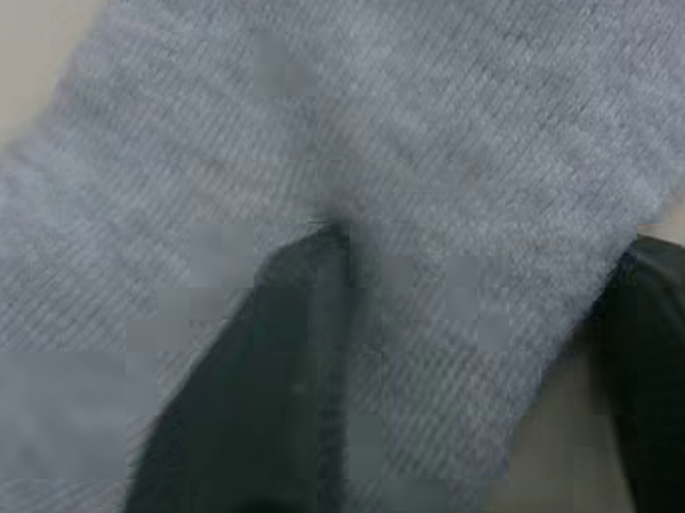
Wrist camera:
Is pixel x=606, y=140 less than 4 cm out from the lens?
No

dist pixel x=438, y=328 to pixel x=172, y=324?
~3.2 cm

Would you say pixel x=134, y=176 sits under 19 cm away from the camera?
Yes

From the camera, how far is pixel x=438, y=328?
~8.4 cm

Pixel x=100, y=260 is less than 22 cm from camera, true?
Yes

